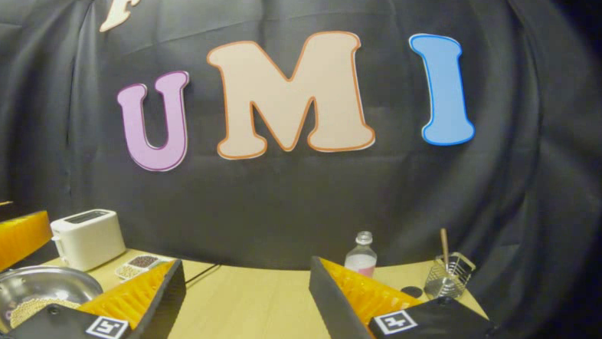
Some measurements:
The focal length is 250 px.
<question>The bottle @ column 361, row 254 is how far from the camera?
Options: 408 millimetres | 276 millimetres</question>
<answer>408 millimetres</answer>
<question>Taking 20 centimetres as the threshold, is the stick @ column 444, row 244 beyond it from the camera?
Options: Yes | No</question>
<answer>Yes</answer>
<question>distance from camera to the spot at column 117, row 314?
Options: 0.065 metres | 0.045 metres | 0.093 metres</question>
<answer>0.065 metres</answer>
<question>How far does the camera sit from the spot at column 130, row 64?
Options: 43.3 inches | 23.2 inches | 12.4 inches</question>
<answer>23.2 inches</answer>
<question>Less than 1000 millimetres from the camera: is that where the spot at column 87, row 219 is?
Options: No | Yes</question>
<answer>Yes</answer>
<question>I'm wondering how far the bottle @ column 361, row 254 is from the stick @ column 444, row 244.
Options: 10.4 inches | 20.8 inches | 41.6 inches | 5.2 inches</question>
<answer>10.4 inches</answer>
